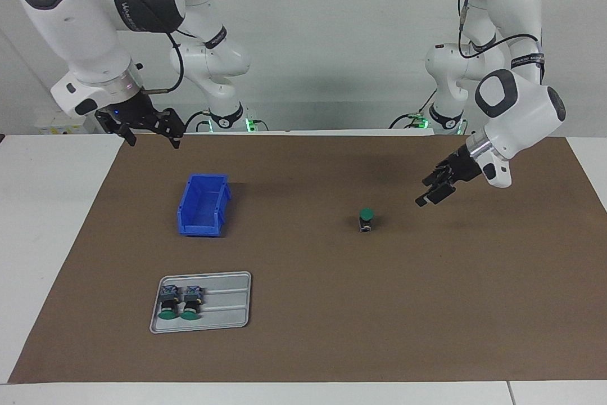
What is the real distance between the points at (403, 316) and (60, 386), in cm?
79.6
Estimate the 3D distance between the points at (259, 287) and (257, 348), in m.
0.153
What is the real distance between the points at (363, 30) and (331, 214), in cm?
97.8
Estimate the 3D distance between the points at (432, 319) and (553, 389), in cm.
29.4
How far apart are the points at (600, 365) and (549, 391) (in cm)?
15.1
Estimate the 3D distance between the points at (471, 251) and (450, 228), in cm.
9.1
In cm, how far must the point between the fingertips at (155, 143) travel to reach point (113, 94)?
19.1
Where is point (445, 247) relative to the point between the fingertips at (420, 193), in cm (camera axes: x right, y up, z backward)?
10.2, -14.9, -12.6
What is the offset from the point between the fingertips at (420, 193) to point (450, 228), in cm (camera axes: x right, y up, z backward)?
12.8, -9.7, -16.1
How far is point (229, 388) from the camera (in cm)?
77.3
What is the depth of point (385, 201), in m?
1.081
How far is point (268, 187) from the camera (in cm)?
110.4
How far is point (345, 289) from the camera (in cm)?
91.0
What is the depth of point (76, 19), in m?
0.446
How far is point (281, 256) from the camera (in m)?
0.963
